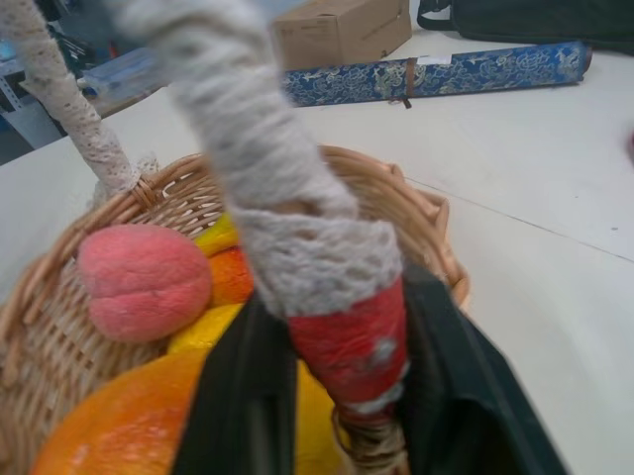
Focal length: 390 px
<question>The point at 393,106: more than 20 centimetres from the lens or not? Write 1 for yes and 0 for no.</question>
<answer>1</answer>
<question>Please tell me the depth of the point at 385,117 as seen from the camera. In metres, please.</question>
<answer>0.430 metres.</answer>
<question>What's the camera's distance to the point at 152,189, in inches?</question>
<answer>9.0 inches.</answer>
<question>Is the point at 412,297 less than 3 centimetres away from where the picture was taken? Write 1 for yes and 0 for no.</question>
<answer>0</answer>
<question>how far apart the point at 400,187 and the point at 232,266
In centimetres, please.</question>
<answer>10.2 centimetres.</answer>
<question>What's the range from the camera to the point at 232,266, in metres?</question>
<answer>0.218 metres.</answer>
